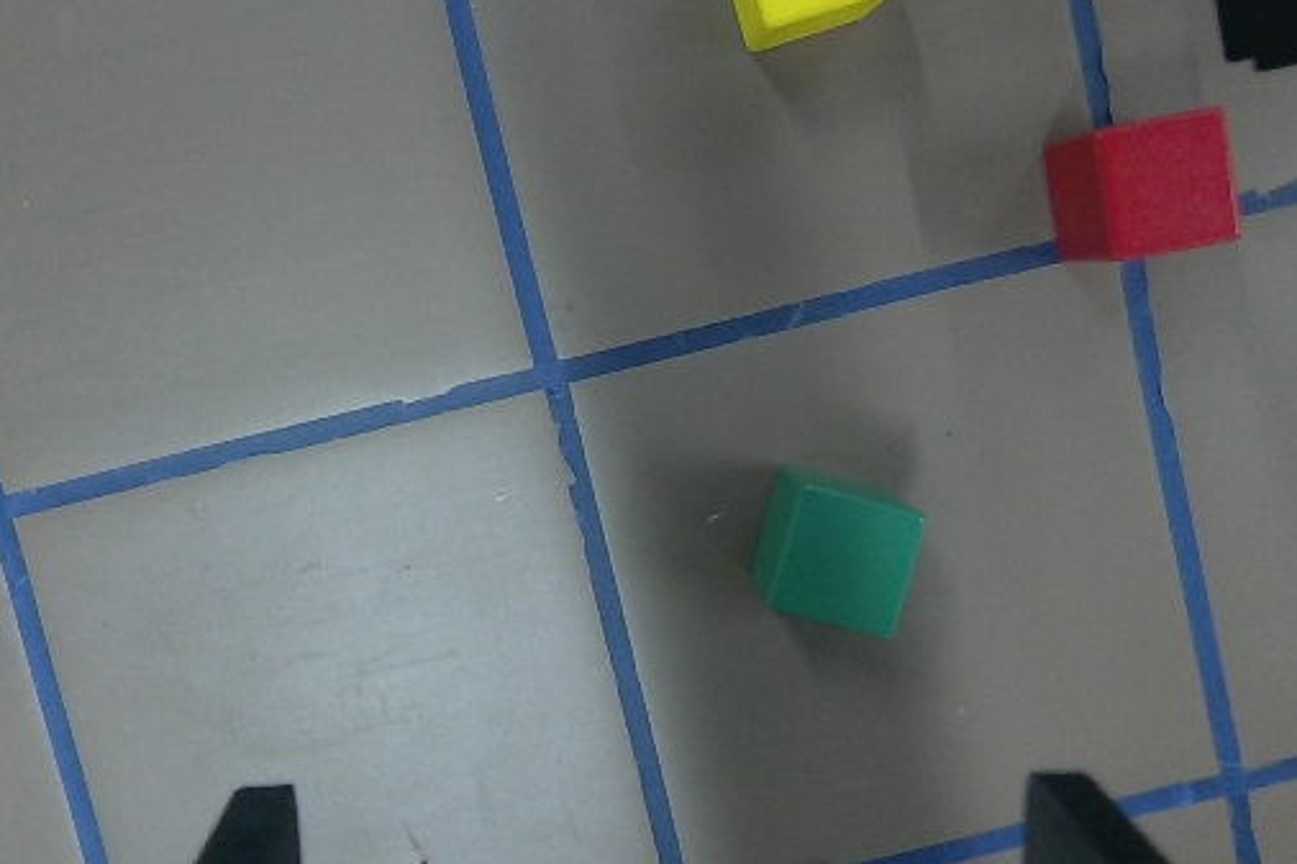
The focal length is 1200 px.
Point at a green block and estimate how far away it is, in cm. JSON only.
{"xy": [836, 560], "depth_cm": 44.7}
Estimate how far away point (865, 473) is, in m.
0.498
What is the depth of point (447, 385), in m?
0.494
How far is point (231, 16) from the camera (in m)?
0.474
